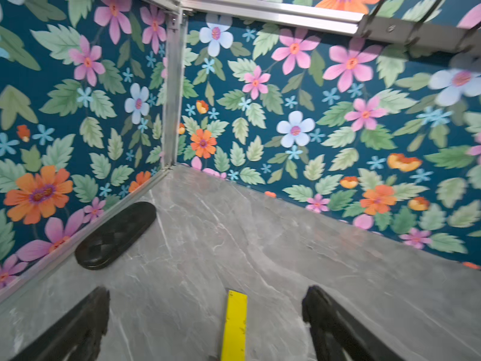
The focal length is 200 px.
How far do I shift left or right to line up with the yellow bar?
(a) left 1.2 inches
(b) right 1.2 inches
-> b
Identify whether the end effector should move up or down in the wrist image to point at the yellow bar.
(a) up
(b) down
-> b
Along the gripper's pointing direction, would the yellow bar lie beyond a 2.8 inches advance?
(a) Yes
(b) No
-> a
